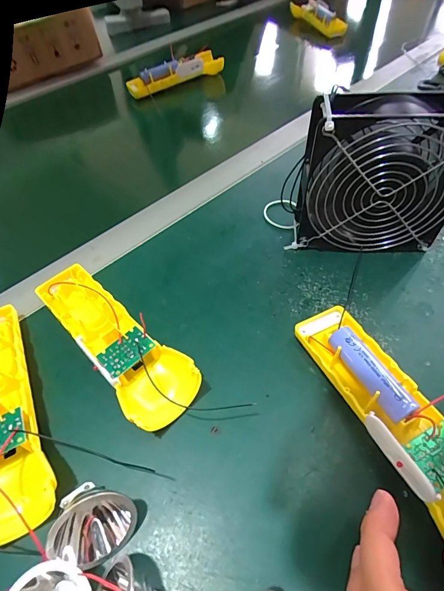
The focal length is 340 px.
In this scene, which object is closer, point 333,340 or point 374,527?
point 374,527

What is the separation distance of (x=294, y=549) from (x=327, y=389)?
97 mm

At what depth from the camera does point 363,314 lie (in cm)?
27.5

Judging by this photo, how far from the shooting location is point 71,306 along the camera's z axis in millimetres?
281

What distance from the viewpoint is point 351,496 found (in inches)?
7.89

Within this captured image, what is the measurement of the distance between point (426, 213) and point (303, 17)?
0.686m

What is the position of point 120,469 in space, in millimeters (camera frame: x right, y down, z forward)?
(-64, 111, 217)

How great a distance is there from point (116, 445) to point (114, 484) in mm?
22

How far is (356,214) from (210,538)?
0.827 ft

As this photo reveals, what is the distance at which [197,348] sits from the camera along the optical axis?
26.8cm

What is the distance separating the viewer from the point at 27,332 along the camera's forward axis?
0.284m

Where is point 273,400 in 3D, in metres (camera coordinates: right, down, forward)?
(0.036, 0.074, 0.239)

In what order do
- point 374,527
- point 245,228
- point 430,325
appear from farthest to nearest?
point 245,228 → point 430,325 → point 374,527

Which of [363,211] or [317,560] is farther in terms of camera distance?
[363,211]

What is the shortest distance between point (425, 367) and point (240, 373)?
134 millimetres

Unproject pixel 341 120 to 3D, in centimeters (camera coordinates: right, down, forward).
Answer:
(8.0, -11.7, 22.8)

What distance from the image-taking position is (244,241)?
0.335m

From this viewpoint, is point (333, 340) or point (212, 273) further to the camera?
point (212, 273)

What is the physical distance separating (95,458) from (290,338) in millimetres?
160

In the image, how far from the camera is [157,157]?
1070 millimetres

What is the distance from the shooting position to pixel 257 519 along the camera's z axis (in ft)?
0.650

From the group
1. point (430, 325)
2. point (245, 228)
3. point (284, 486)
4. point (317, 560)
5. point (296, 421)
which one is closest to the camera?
point (317, 560)

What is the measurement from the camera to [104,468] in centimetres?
21.8
